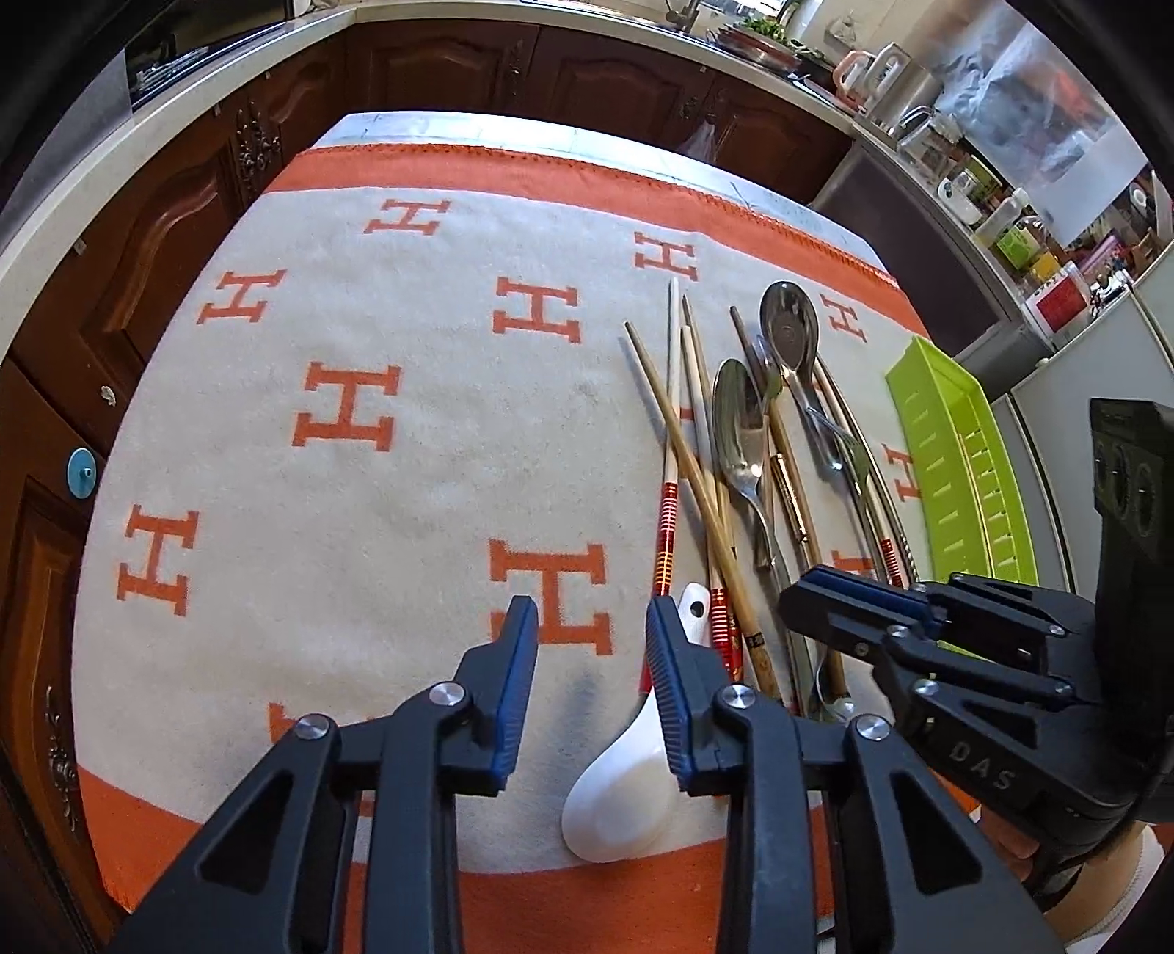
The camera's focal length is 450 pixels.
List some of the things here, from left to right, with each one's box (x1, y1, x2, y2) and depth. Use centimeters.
1. white ceramic spoon: [561, 583, 710, 863]; 12.8 cm
2. wooden chopstick: [624, 322, 781, 699]; 17.3 cm
3. wooden chopstick: [639, 275, 682, 693]; 19.3 cm
4. wooden chopstick: [682, 296, 743, 681]; 17.6 cm
5. wooden chopstick: [682, 329, 733, 676]; 17.8 cm
6. metal spoon: [712, 359, 814, 715]; 19.7 cm
7. wooden chopstick: [729, 305, 822, 569]; 20.7 cm
8. metal spoon: [759, 282, 844, 476]; 25.1 cm
9. wooden chopstick: [814, 360, 902, 586]; 23.0 cm
10. metal spoon: [814, 647, 856, 724]; 16.9 cm
11. wooden chopstick: [816, 359, 918, 583]; 26.4 cm

